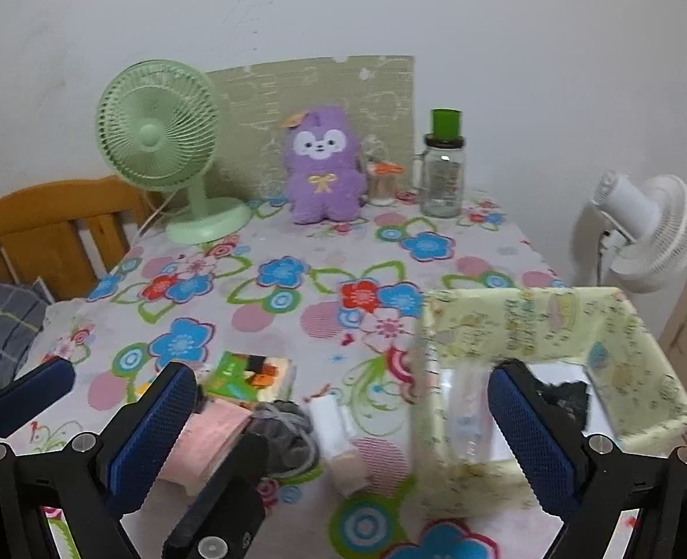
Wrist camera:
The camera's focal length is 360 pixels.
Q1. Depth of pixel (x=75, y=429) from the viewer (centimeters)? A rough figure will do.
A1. 27

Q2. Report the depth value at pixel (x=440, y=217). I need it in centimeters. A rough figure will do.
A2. 62

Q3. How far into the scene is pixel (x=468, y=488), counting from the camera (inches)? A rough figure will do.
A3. 6

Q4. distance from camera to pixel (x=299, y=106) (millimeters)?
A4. 640

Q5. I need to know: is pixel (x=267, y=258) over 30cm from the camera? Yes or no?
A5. yes

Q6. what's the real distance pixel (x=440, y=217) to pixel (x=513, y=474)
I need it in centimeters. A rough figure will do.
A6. 52

